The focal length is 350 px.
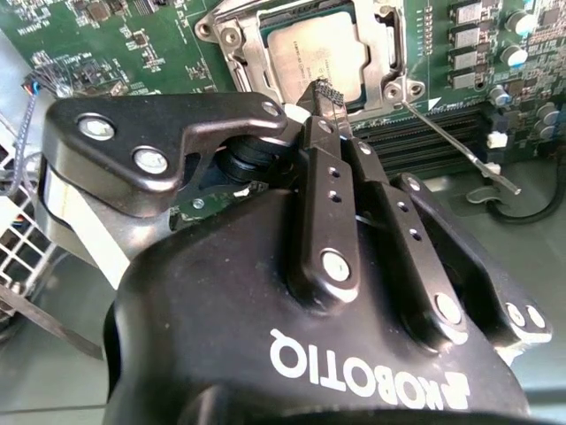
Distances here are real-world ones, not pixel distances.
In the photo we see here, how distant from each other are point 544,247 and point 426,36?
119mm

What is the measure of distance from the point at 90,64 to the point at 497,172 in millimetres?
223

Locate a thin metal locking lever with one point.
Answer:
(454, 144)

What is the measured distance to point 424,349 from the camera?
0.064m

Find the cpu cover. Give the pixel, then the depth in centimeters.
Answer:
[240,45], 16.3 centimeters

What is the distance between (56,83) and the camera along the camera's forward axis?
0.602 feet

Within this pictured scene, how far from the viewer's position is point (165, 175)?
2.64 inches

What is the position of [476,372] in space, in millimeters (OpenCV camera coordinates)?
(37, 31, 66)

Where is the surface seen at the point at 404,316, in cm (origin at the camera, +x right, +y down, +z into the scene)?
(2.3, 2.0, 6.7)

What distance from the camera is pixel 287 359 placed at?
52 mm

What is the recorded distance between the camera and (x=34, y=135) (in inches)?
8.85

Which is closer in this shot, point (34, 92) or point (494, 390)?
point (494, 390)

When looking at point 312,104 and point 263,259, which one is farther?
point 312,104

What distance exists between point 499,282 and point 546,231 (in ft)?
0.414

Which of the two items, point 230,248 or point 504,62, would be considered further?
point 504,62

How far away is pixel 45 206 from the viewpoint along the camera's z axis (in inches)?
3.10

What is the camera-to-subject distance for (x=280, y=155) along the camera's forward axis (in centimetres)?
10.5

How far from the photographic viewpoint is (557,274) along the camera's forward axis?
163 millimetres

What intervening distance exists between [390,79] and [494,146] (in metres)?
0.065
